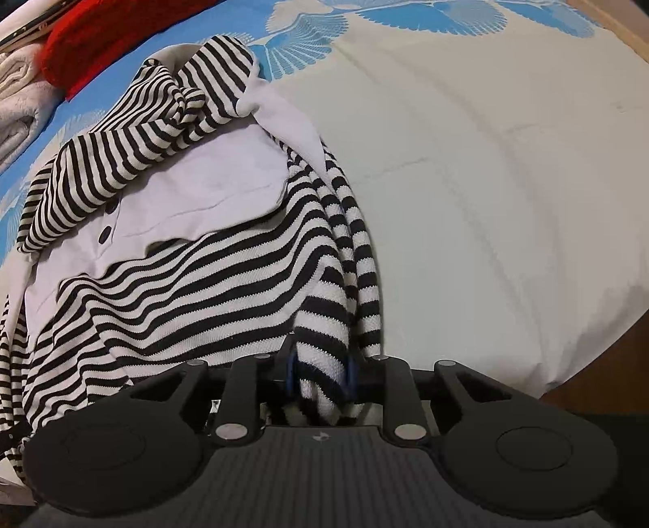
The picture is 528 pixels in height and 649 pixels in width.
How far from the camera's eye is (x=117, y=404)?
0.057 metres

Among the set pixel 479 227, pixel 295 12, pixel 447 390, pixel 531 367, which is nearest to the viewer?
pixel 447 390

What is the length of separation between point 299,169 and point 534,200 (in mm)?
178

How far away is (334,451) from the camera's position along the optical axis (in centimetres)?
5.2

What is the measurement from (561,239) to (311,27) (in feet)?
1.410

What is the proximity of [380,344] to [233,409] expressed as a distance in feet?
0.395

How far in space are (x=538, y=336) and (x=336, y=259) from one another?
0.137m

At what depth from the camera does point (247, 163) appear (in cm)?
24.2

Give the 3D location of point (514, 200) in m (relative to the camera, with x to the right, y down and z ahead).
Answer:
(0.143, -0.054, 0.188)

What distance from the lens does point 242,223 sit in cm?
20.8

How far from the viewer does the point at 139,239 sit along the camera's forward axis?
0.233 meters

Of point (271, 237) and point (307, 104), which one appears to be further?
point (307, 104)

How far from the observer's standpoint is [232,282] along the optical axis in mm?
192

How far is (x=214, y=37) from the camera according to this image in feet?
1.049

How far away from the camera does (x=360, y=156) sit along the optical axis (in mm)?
227

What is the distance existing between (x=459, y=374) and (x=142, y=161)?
1.041ft

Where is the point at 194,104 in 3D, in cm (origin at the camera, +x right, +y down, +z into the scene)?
(-13.0, -17.1, 25.5)

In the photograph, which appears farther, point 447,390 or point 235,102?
point 235,102

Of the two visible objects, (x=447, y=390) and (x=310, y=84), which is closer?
(x=447, y=390)

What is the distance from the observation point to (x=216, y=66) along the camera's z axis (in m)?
0.301

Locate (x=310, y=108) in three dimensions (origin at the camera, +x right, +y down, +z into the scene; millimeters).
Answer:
(-12, -158, 262)

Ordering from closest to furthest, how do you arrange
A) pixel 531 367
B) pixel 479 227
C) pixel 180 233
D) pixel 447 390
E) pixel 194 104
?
pixel 447 390
pixel 531 367
pixel 479 227
pixel 180 233
pixel 194 104

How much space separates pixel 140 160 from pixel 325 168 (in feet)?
0.656
